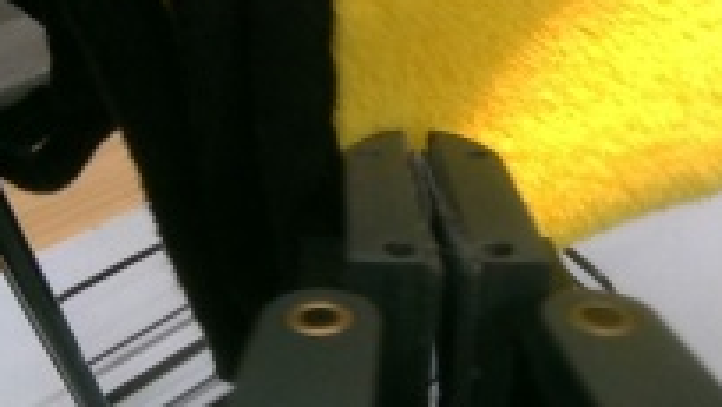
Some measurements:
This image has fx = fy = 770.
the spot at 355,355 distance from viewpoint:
6.4 cm.
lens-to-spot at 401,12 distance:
11.5 cm.
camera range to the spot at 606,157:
11.6 cm.
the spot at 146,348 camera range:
34.9 cm.
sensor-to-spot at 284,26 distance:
10.2 cm.
